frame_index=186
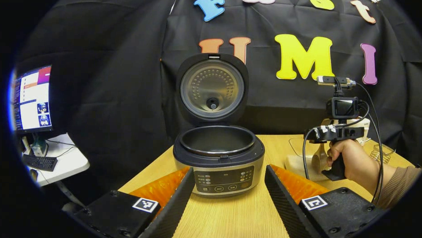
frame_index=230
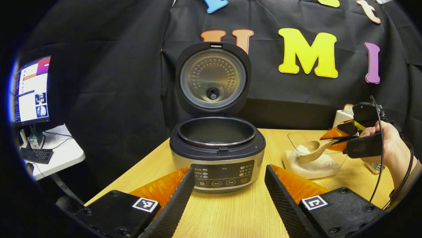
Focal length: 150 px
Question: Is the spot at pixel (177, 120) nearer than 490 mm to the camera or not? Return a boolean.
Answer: false

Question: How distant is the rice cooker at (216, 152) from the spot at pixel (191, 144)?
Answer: 52 mm

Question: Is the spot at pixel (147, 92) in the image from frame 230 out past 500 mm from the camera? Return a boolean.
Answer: true

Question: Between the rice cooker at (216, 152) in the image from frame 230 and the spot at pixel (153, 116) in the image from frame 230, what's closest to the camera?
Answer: the rice cooker at (216, 152) in the image from frame 230

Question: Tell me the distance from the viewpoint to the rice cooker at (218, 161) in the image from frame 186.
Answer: 245 mm

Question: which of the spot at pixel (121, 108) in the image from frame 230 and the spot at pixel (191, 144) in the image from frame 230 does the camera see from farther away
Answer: the spot at pixel (121, 108) in the image from frame 230

